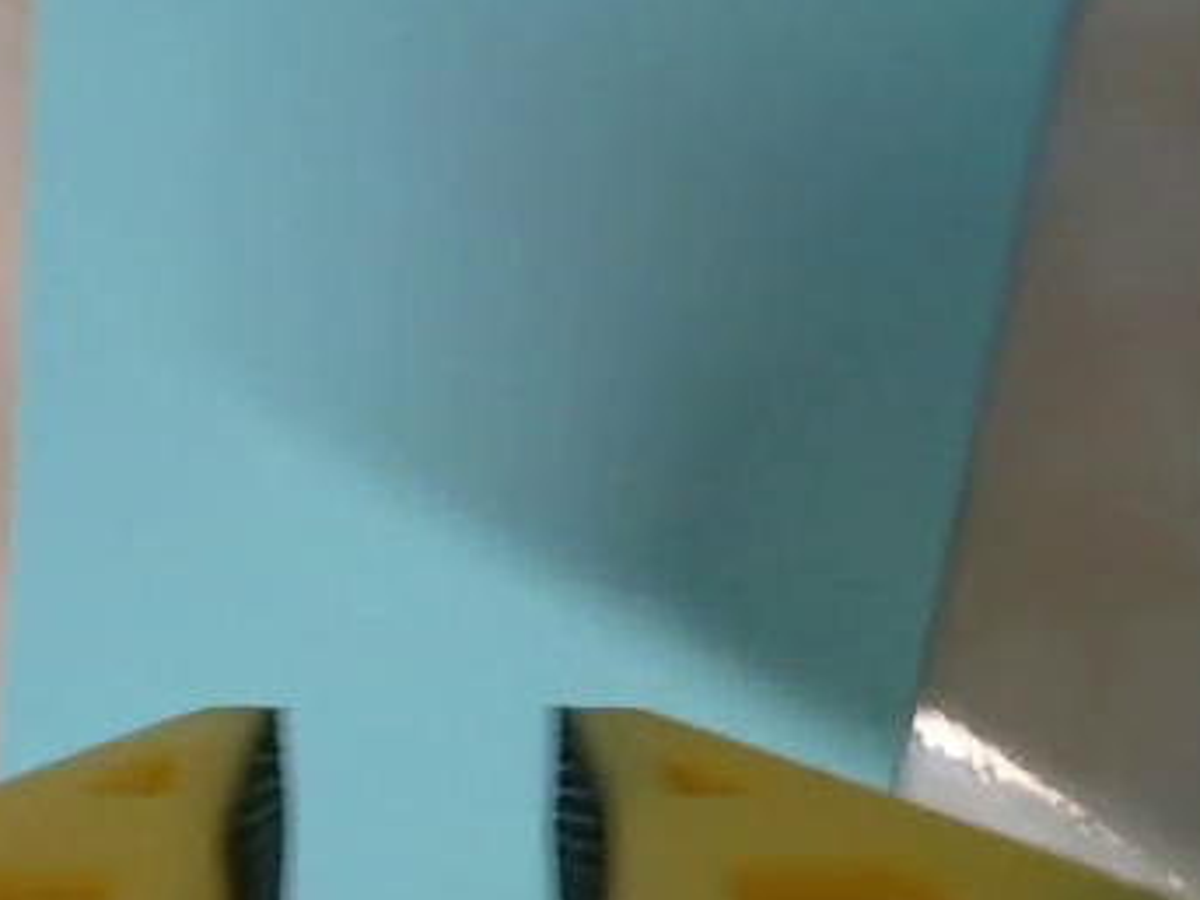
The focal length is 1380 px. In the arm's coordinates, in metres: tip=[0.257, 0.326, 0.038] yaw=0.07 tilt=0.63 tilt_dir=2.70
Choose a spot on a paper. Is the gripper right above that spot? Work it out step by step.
Paper: at (589, 29)
Where the gripper would land: (598, 623)
Error right in the image ≈ 0.000 m
Error up in the image ≈ 0.050 m
Image right, in the arm's axes = (cos(yaw), sin(yaw)) = (cos(0.07), sin(0.07)) = (0.998, 0.070)
Image up, in the arm's axes = (-sin(yaw), cos(yaw)) = (-0.070, 0.998)
Move = error right · image right + error up · image up = 0.000 · (0.998, 0.070) + 0.050 · (-0.070, 0.998) = (-0.004, 0.050) m
Target = tip + move = (0.257, 0.326) + (-0.004, 0.050) = (0.253, 0.376) m
Distance to move = √((-0.004)² + 0.050²) = 0.050 m
Lined up (within 0.02 m)? 0.050 ≥ 0.02, so no
